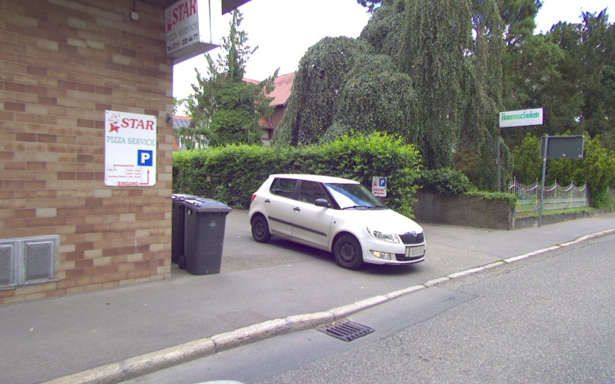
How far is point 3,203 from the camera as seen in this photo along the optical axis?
426cm

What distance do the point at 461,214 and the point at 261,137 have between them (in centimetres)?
2537

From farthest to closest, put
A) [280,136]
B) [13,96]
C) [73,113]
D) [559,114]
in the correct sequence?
1. [559,114]
2. [280,136]
3. [73,113]
4. [13,96]

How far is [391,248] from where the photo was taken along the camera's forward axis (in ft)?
22.2

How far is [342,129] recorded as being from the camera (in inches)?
486

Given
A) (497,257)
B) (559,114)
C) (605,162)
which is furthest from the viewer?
(559,114)

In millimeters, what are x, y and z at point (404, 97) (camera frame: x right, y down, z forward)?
(2871, -2719, 12322)

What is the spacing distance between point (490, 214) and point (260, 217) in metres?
8.89

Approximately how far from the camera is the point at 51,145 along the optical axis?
456 centimetres

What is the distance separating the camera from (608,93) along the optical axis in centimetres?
2662

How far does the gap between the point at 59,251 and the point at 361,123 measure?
9354 mm

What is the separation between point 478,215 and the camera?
47.0 feet

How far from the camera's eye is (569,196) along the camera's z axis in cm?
1847

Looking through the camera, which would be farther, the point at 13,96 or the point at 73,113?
the point at 73,113

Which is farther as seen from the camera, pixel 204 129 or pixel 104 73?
pixel 204 129

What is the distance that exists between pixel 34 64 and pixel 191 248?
3014mm

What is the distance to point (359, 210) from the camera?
23.6ft

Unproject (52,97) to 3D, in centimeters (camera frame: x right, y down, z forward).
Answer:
(-290, -104, 453)

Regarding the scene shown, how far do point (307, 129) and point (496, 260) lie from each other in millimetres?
7337

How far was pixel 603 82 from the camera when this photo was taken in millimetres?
26105

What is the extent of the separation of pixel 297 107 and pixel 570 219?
1258 cm

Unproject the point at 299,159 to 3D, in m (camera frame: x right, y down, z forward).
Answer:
(-0.28, -0.99, 12.91)

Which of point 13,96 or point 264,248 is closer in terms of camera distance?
point 13,96
